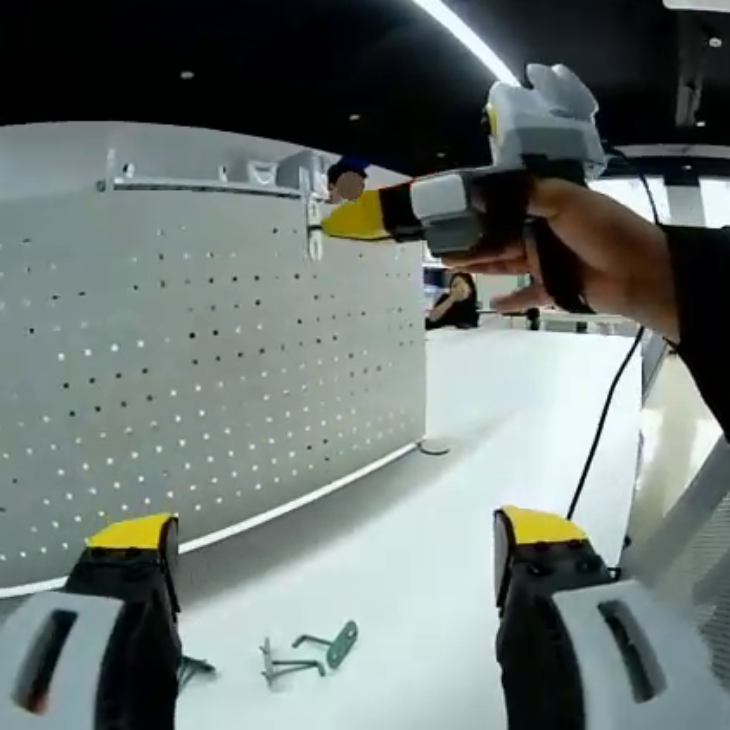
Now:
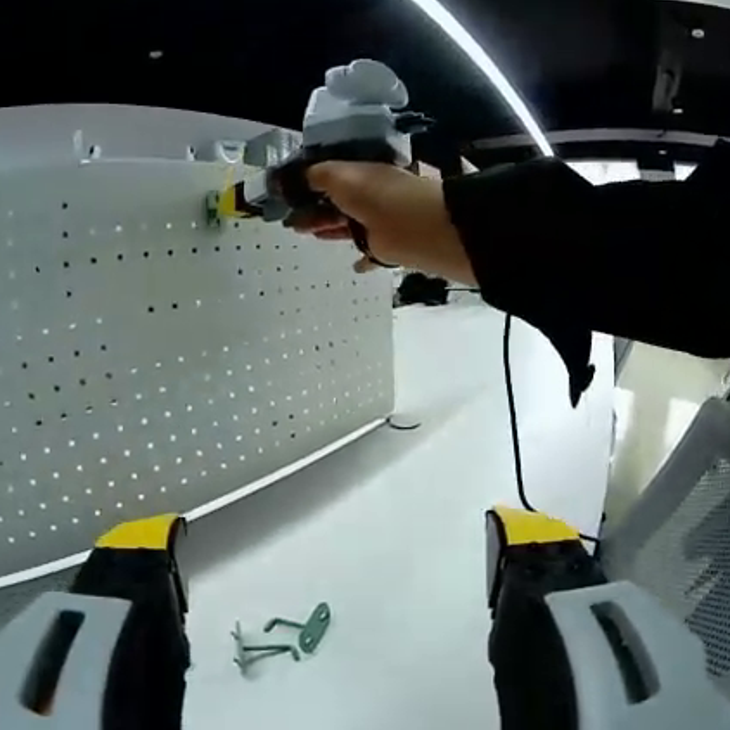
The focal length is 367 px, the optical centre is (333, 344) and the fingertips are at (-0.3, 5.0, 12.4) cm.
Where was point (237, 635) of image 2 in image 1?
[266, 650]
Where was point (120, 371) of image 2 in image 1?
[159, 394]
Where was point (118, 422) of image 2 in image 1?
[155, 444]
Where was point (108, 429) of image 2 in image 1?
[144, 450]
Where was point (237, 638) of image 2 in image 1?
[266, 652]
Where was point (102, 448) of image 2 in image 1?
[138, 468]
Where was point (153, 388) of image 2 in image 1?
[191, 411]
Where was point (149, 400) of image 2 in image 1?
[187, 423]
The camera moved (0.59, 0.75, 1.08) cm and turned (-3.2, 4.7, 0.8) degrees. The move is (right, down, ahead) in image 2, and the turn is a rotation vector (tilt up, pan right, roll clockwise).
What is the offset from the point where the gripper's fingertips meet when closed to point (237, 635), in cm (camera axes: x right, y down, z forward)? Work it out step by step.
Same point in image 1: (266, 650)
Lens distortion: too large to triangulate
Depth ≈ 19.7 cm
Right of the camera ≈ -6.9 cm
Down from the camera ≈ 21.1 cm
Offset = (right, down, depth) - fingertips = (-6.9, 21.1, 19.7) - (-0.3, 5.0, 12.4) = (-6.6, 16.1, 7.3) cm
Would the fingertips close on that exact spot? no
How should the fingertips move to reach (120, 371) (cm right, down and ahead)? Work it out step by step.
Same point in image 1: (159, 394)
Lens distortion: too large to triangulate
Depth ≈ 29.2 cm
Right of the camera ≈ -19.3 cm
Down from the camera ≈ 2.4 cm
Offset = (right, down, depth) - fingertips = (-19.3, 2.4, 29.2) - (-0.3, 5.0, 12.4) = (-19.0, -2.6, 16.8) cm
Would the fingertips close on that exact spot? no
